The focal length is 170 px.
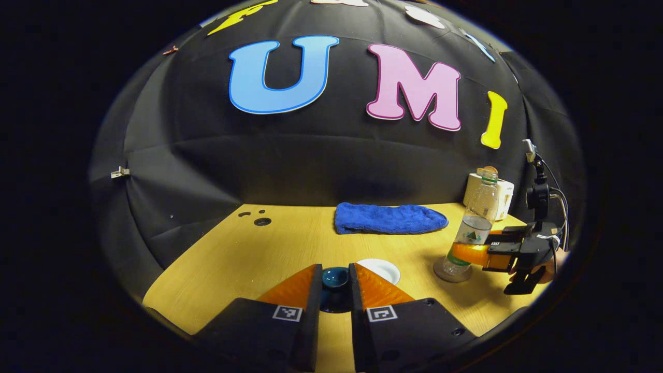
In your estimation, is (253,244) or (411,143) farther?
(411,143)

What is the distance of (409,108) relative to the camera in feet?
1.323

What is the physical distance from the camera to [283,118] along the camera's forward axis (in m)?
0.406

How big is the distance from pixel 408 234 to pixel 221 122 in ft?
2.173

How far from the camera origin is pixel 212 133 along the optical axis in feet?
1.292

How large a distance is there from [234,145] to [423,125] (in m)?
0.587

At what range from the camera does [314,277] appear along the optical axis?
11.3cm

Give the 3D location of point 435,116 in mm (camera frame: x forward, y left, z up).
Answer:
(412, -316, 263)

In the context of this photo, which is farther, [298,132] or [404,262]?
[298,132]

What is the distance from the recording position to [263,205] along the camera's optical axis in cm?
60.3

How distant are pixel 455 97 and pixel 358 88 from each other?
1.149 feet

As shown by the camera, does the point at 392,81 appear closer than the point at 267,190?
Yes

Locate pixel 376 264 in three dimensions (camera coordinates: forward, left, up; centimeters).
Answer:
(26.0, -7.2, -14.8)

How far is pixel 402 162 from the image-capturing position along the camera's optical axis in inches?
19.81

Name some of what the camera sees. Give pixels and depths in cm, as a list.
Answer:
- teacup lid (335, 277): 12.2 cm

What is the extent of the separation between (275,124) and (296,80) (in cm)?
15.4

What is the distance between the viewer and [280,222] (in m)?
0.490

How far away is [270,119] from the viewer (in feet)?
1.321
